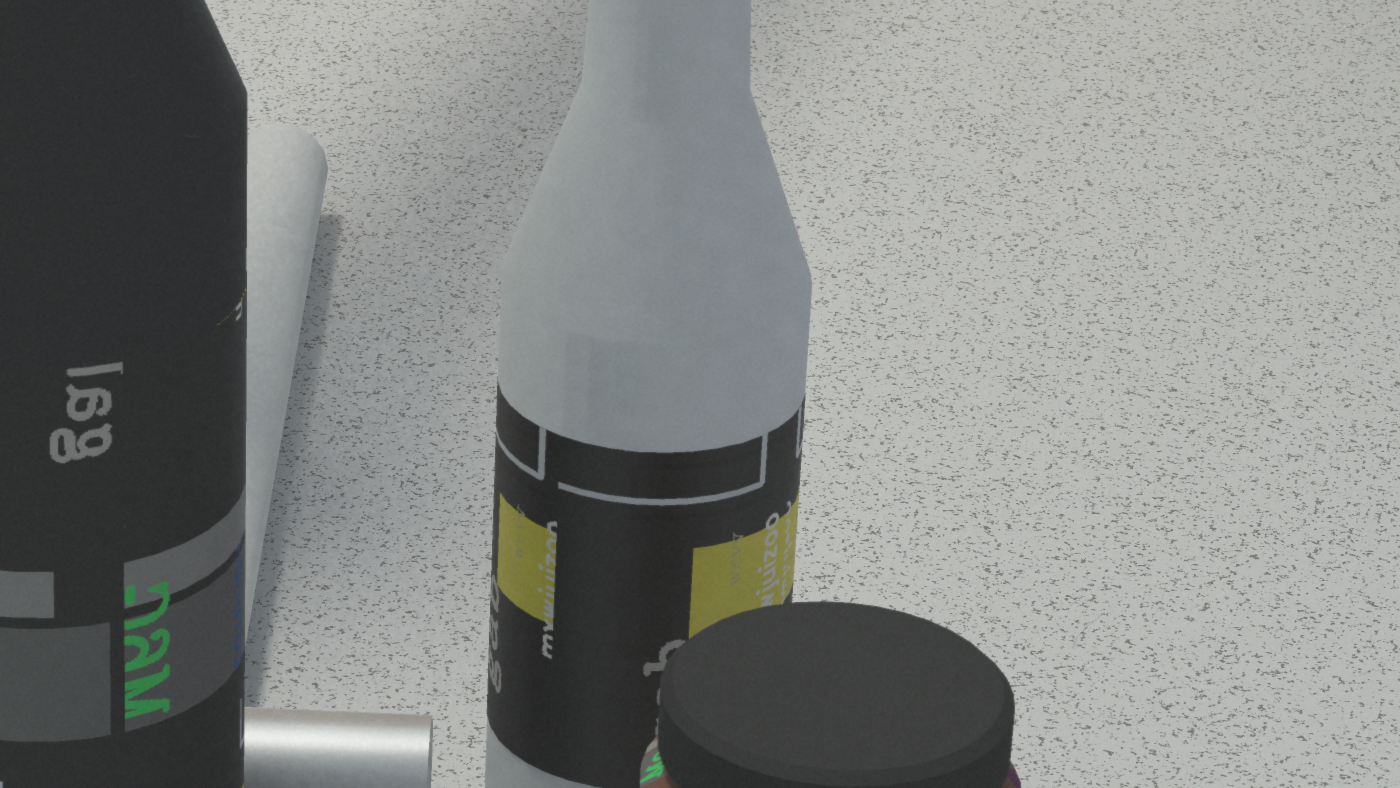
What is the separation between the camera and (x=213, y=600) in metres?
0.893

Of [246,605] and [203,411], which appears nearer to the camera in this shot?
[203,411]

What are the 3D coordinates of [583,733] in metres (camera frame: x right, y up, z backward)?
(-0.023, -0.066, -0.938)

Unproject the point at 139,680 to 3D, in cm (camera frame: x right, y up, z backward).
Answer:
(-10.3, -5.3, -88.5)

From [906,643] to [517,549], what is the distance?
0.115m

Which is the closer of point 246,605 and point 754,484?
point 754,484

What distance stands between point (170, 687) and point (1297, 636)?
12.15 inches

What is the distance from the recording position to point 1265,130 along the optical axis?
4.426 feet

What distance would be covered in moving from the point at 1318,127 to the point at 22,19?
1.963 feet

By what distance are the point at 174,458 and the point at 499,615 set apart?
9.9cm

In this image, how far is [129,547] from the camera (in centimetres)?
87.1

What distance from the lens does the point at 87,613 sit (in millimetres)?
873

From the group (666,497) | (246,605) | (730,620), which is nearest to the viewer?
(730,620)

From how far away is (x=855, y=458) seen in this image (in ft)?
3.802

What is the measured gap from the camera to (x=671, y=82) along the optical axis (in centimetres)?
88.9

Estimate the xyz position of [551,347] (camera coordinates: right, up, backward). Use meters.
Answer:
(-0.028, 0.009, -0.906)

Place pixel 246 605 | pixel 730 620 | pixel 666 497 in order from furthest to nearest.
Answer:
pixel 246 605
pixel 666 497
pixel 730 620

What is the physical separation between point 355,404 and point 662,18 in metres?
0.306

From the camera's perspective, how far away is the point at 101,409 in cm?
85.5

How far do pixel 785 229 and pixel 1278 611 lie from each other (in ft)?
0.776

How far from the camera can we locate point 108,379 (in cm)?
85.3

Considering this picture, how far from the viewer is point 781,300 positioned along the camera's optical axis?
908 mm
